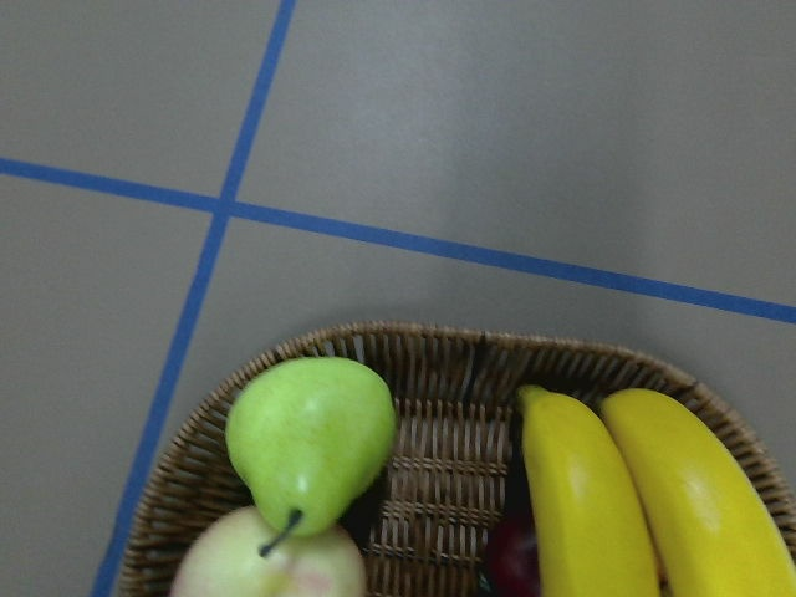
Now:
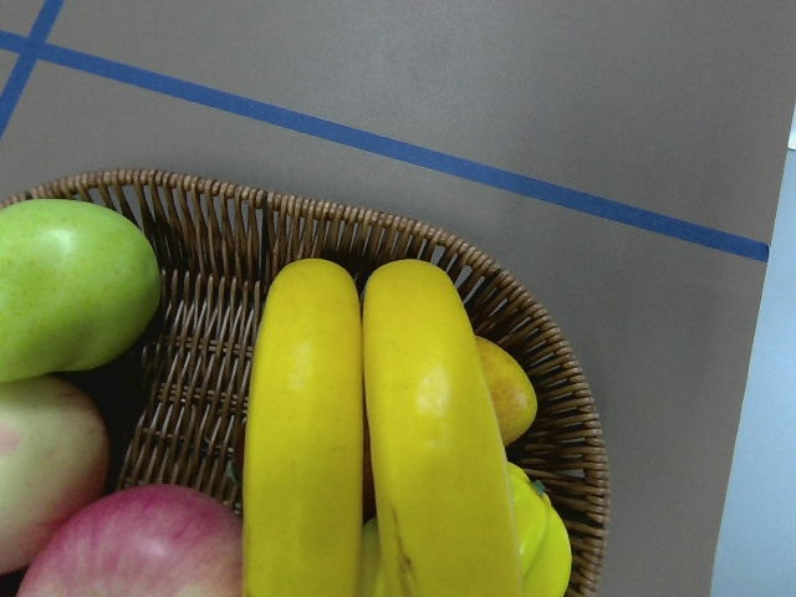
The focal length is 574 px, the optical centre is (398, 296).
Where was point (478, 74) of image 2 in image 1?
[617, 194]
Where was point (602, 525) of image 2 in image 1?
out of view
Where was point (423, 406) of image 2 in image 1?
[725, 535]
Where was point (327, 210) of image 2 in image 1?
[540, 344]
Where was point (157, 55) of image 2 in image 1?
[336, 203]
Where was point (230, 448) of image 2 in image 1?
[456, 555]
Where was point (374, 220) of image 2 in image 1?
[582, 348]
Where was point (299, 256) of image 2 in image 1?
[505, 380]
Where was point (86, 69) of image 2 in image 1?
[275, 221]
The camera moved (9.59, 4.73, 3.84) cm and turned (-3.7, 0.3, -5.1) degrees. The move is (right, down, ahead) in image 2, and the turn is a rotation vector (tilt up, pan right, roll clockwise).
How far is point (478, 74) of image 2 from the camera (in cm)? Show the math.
Match in image 1: (617, 194)
Lens distortion: small
With the camera's turn undone = (617, 194) rotated by (3.7, -0.3, 5.1) degrees = (626, 176)
Shift in x = 626 - 478 = 148 px
Pixels from centre = 626 - 398 = 228 px
Depth = (focal length × move right - pixels from centre × move ahead) / shift = (574 × 9.59 - 228 × 3.84) / 148 = (5504.66 - 875.52) / 148 = 4629.14 / 148 = 31.3 cm
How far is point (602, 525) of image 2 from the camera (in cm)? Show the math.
Match in image 1: out of view, so can't triangulate
Depth by eye ≈ 23.0 cm
